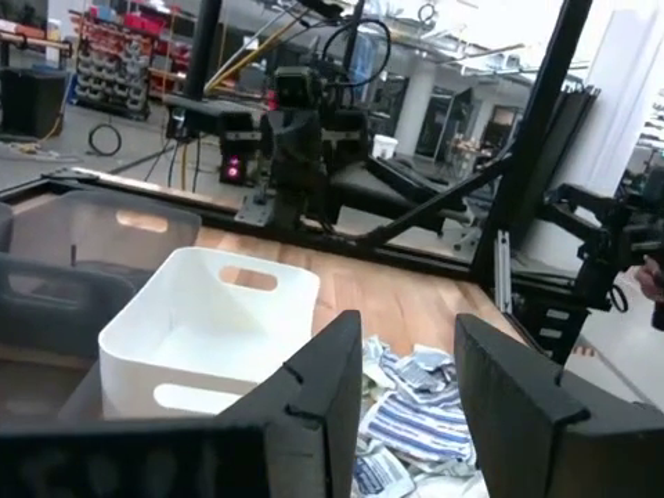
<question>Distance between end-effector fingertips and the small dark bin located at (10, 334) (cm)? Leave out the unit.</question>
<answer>39.7</answer>
